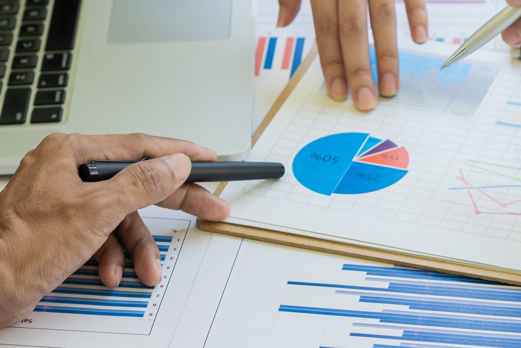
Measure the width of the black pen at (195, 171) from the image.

around 0.4 in

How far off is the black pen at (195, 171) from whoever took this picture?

around 23.5 in

